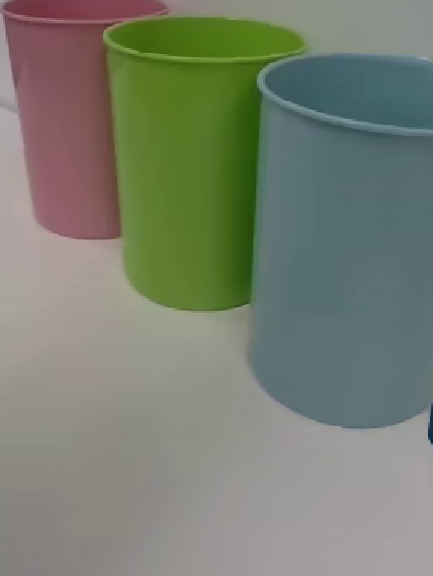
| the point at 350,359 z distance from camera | 39.1 centimeters. |
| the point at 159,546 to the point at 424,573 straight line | 14.9 centimeters. |
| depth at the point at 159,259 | 50.8 centimeters. |
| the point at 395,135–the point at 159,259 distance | 25.8 centimeters. |
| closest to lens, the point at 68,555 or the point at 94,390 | The point at 68,555. |
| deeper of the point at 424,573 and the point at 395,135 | The point at 424,573. |
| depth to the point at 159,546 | 34.7 centimeters. |
